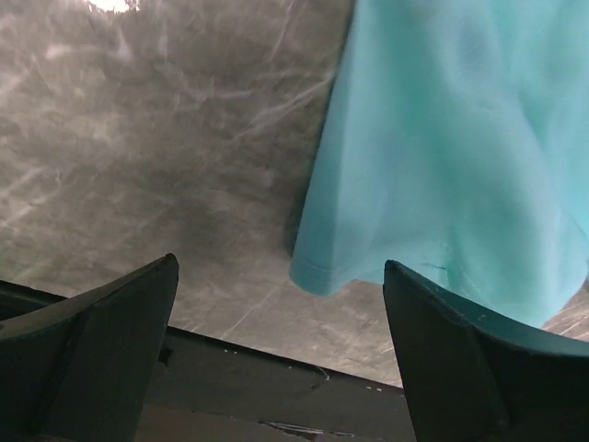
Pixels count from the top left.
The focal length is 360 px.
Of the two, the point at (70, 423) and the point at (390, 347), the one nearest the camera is the point at (70, 423).
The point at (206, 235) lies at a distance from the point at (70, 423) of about 87mm.
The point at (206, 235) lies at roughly 157mm from the camera.
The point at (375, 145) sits 141mm from the camera.
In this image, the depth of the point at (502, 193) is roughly 164mm.
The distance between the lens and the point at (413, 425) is 110mm.
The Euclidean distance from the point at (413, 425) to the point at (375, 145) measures 98mm.
